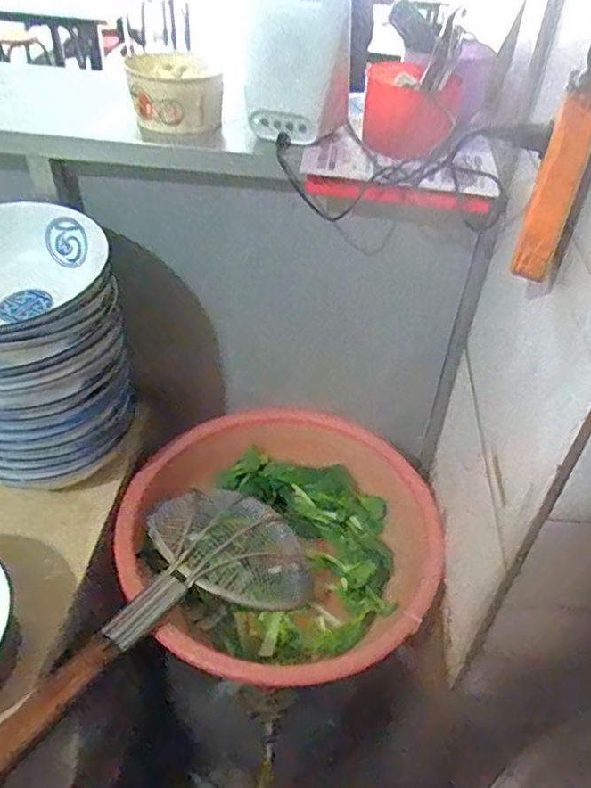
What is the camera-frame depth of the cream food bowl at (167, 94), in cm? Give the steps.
Edge pixels: (128, 92), (223, 92)
Actual size across the line of sight ≈ 10.9 cm
Size in the image = 223 - 128 = 95 px
Focal length ≈ 600 px
Distance from the camera = focal length · actual size / size in the image = 600 · 10.9 / 95 = 68.8 cm
